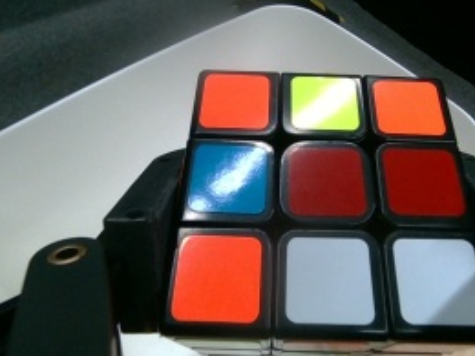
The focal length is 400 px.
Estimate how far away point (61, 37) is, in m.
1.345
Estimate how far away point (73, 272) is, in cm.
6.2
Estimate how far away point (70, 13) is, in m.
1.422
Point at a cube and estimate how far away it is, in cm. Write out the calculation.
Position in the image: (329, 201)
Edges: (174, 211), (473, 219)
Apparent span = sqrt((473 - 174)^2 + (219 - 211)^2) = 299 px
Actual span ≈ 6.0 cm
Depth = focal length * actual span / apparent span = 400 * 6.0 / 299 = 8.0 cm
